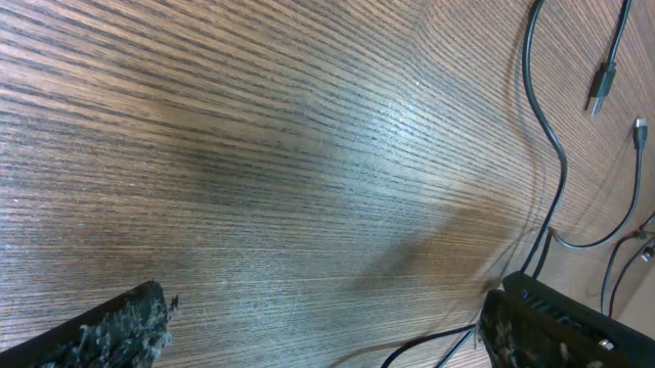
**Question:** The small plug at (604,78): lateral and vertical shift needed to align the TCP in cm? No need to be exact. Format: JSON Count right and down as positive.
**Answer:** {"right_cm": 19, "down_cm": -4}

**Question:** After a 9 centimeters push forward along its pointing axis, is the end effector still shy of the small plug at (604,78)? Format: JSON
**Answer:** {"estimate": true}

